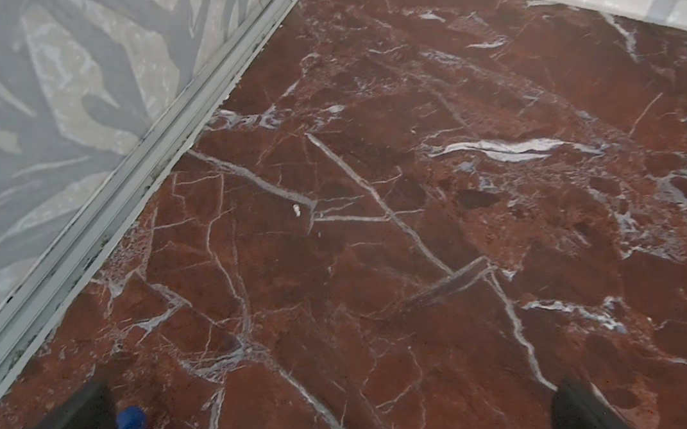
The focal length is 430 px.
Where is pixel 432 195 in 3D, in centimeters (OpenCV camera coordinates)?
(6.0, -1.3, 29.6)

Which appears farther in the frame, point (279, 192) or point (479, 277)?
point (279, 192)

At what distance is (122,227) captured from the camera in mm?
288

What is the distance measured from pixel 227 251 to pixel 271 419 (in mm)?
96

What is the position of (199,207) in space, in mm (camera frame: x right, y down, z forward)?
(-99, -6, 294)

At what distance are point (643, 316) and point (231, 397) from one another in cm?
23.4

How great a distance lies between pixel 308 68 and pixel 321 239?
0.154 m

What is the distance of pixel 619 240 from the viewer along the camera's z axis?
27.9 cm

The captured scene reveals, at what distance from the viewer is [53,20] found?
10.80 inches

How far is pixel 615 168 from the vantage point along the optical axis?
306 millimetres

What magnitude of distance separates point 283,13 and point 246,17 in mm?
99

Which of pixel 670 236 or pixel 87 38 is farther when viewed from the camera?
pixel 87 38

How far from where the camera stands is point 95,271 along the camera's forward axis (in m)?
0.274

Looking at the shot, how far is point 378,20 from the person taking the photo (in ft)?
1.277

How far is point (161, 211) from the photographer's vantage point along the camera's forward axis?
0.293m

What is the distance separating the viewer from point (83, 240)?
30.3cm

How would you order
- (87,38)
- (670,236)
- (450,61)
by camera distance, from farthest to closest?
(450,61), (87,38), (670,236)

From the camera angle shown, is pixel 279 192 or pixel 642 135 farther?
pixel 642 135

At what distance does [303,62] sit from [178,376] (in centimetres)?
24.3

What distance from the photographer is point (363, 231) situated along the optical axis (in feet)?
0.930

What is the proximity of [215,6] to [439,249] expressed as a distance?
322mm

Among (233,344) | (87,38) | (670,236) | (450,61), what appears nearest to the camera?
(233,344)

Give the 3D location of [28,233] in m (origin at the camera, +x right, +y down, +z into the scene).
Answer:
(-0.230, 0.011, 0.315)
